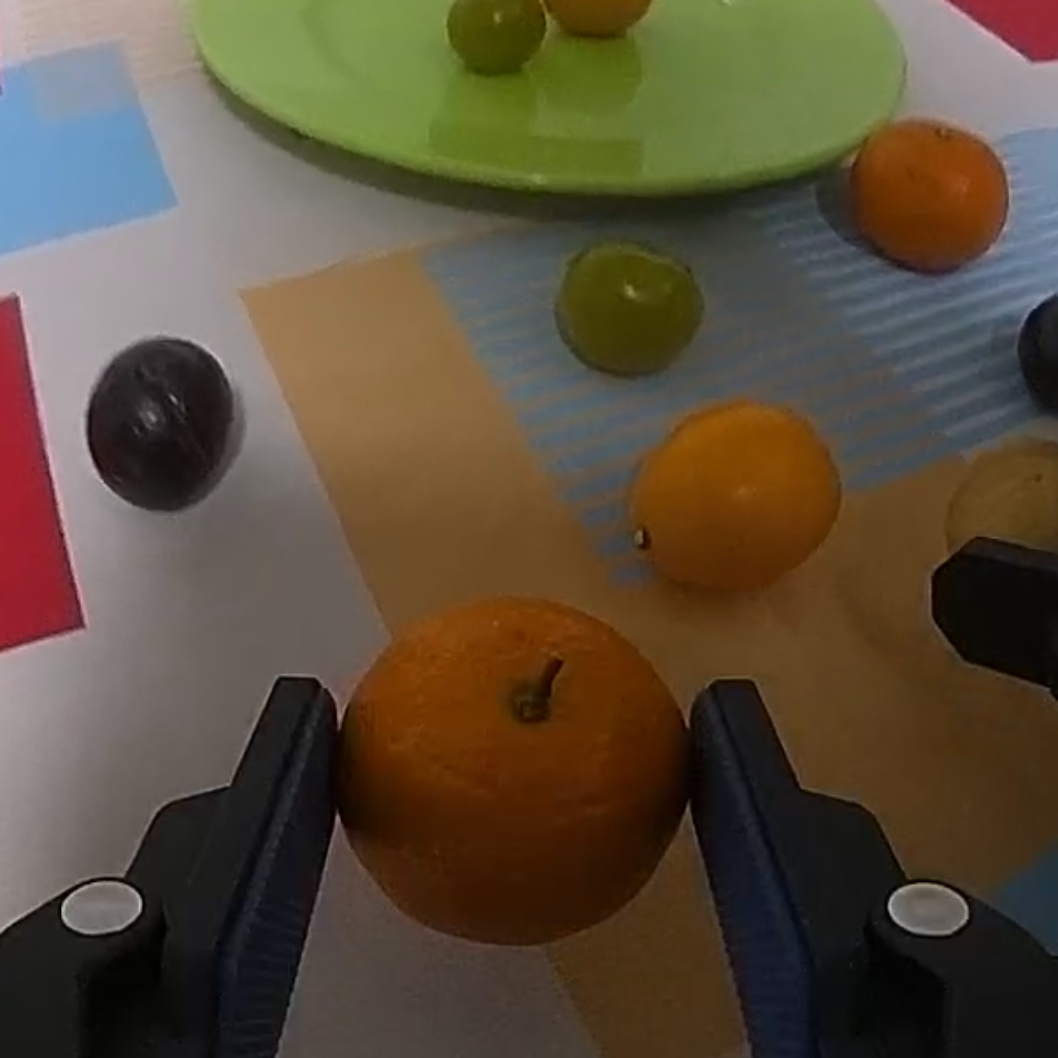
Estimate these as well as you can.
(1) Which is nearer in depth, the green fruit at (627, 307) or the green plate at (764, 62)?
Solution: the green fruit
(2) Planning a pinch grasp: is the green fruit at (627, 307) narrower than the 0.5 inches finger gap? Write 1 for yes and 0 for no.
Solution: 0
